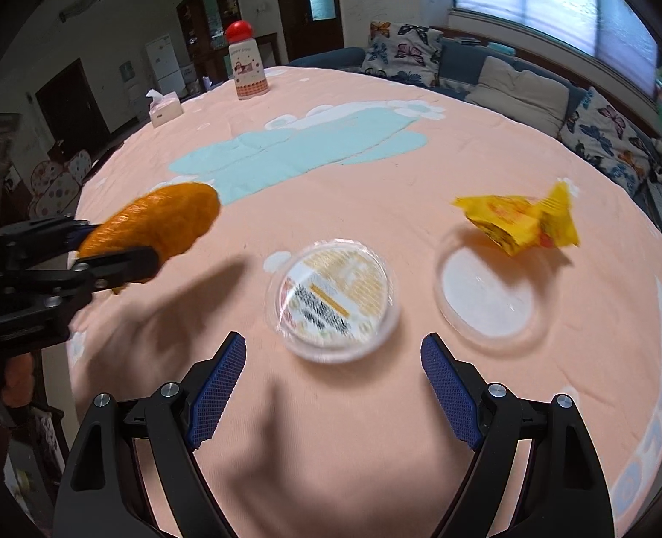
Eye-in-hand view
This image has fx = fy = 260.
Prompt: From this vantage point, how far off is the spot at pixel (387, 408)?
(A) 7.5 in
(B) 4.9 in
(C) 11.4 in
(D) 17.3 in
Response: B

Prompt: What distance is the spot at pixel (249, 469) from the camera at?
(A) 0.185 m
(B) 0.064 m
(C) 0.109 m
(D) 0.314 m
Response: C

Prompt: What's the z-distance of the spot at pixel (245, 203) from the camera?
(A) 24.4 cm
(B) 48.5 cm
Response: A

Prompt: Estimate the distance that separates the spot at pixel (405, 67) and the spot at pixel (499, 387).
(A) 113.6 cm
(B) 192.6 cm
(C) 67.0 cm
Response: B

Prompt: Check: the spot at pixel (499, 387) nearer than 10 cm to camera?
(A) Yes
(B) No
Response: A

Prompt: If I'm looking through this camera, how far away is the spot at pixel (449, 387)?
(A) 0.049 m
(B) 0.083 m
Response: B

